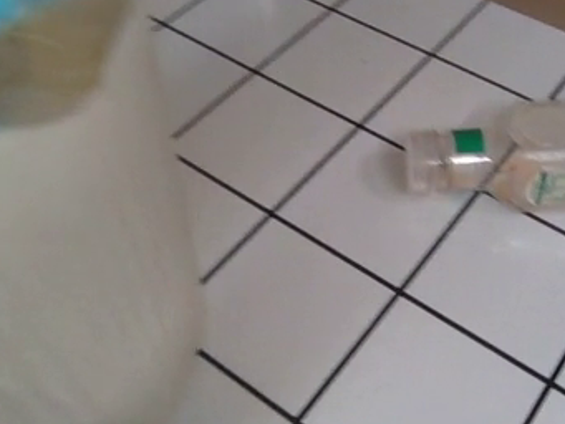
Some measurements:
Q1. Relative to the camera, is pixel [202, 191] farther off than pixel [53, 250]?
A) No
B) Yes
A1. B)

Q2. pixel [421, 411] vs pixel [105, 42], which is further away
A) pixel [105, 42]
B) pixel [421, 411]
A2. B)

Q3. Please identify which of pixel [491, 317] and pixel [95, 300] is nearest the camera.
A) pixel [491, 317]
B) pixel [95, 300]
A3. B)

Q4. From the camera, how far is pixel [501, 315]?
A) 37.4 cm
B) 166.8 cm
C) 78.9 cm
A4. A)

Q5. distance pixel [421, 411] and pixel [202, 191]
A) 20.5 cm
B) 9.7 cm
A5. A)

